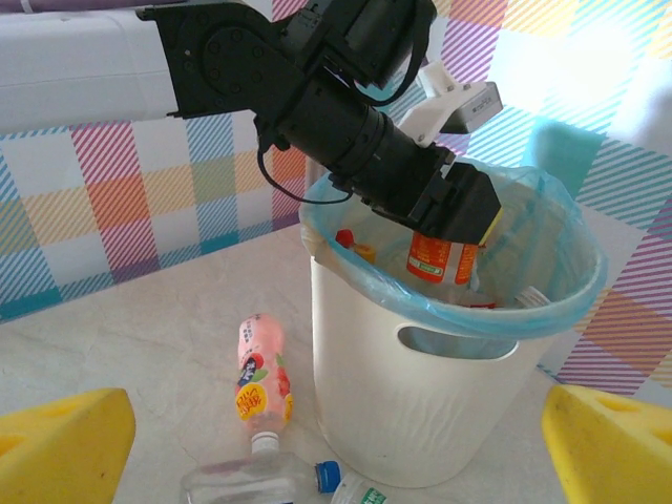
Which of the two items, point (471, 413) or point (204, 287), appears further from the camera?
point (204, 287)

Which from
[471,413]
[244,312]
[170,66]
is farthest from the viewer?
[244,312]

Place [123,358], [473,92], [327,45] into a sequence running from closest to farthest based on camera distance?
[327,45], [473,92], [123,358]

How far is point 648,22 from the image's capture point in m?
0.425

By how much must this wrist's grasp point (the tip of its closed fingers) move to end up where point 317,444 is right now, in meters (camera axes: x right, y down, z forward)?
(-0.018, 0.198, 0.409)

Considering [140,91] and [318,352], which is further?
[318,352]

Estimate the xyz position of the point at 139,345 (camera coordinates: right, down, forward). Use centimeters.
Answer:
(-28.3, 13.6, 60.5)

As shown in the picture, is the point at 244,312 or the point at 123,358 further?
the point at 244,312

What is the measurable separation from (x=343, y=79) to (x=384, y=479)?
1.336ft

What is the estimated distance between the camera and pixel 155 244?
78.9cm

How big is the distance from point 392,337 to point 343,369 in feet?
0.291

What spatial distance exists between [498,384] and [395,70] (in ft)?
0.826

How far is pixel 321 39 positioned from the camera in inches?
9.64

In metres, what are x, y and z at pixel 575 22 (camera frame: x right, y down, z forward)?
(0.284, -0.268, 0.474)

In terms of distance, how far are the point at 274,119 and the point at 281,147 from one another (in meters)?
0.037

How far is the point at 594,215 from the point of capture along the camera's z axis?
523 millimetres

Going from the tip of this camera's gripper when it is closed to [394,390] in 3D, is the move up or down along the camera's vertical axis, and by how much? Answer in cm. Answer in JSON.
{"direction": "down", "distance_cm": 7.6}

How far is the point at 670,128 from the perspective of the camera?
43.8 centimetres

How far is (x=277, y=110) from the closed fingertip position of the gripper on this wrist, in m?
0.207

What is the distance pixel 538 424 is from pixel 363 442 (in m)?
0.284

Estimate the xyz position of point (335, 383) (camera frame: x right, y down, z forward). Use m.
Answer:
(0.004, 0.126, 0.400)

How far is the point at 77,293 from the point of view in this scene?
739 mm

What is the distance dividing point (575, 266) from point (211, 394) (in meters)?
0.456

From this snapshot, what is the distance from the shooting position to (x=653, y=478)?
0.064m

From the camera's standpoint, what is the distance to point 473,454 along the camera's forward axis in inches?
17.37

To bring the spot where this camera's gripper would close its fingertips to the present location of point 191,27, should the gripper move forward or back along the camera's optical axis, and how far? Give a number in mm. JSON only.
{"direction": "forward", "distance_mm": 126}

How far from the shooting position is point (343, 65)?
0.257m
